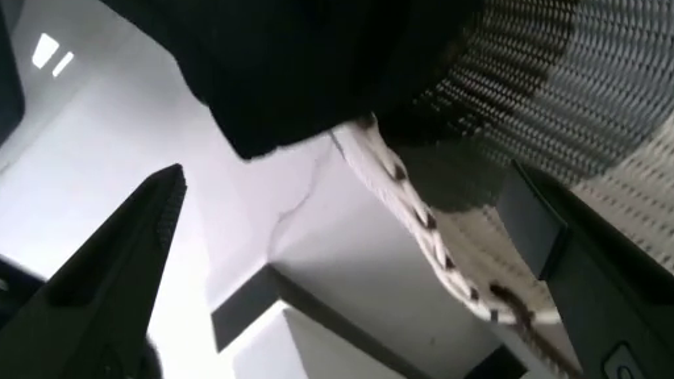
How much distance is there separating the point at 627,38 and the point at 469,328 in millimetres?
820

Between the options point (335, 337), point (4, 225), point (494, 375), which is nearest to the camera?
point (4, 225)

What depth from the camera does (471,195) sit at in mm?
471

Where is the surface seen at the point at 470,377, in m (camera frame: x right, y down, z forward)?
(0.384, 0.542, 1.256)

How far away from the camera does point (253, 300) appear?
74.5 cm

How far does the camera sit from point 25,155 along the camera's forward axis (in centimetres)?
55.0

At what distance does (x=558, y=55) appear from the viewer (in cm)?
61.2

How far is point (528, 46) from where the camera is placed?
62.8 cm

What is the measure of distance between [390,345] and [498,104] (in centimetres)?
66.7

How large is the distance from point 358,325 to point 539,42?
67.3cm

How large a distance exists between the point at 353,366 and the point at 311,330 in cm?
10.6

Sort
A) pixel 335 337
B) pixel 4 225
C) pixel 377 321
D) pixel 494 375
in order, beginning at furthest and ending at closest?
1. pixel 494 375
2. pixel 377 321
3. pixel 335 337
4. pixel 4 225

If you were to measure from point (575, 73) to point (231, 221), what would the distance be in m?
0.56

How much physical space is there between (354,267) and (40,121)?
0.60 metres

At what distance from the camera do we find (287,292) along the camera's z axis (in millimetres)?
771

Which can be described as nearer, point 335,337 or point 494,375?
point 335,337

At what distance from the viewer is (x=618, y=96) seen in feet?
1.82

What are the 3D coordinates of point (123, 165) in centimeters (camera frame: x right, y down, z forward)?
(-31.2, -3.5, 60.4)

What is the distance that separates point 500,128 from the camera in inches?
24.15

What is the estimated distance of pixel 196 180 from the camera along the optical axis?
66.2cm

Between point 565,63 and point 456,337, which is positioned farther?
point 456,337

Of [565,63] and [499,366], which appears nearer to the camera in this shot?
[565,63]

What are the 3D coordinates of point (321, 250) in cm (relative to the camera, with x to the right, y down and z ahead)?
(-3.1, 11.8, 82.6)
